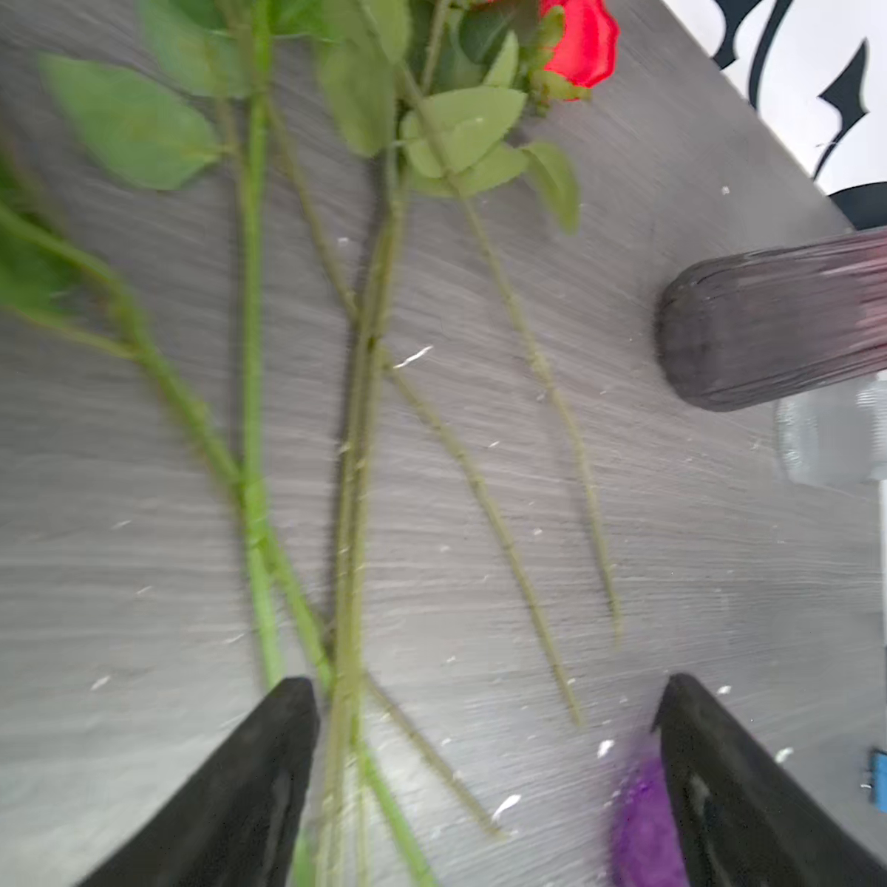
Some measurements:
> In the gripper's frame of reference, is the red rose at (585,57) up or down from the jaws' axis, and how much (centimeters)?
up 13.2
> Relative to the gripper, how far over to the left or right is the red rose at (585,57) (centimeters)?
right 5.5
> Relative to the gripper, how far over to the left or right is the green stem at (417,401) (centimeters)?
left 2.9
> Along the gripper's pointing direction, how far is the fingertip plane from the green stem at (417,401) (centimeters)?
15.2
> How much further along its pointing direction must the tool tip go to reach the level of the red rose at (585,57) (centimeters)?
24.6
